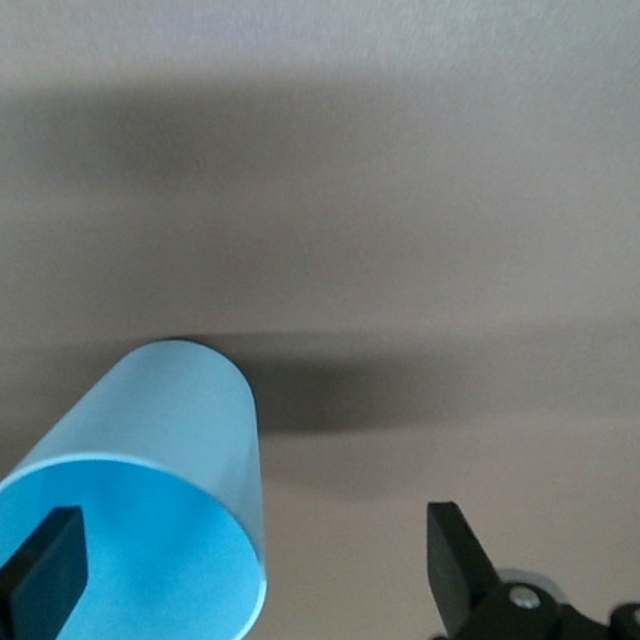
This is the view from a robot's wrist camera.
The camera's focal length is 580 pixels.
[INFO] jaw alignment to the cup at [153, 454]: 2.4 cm left; 2.5 cm up
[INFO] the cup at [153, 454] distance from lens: 13.9 cm
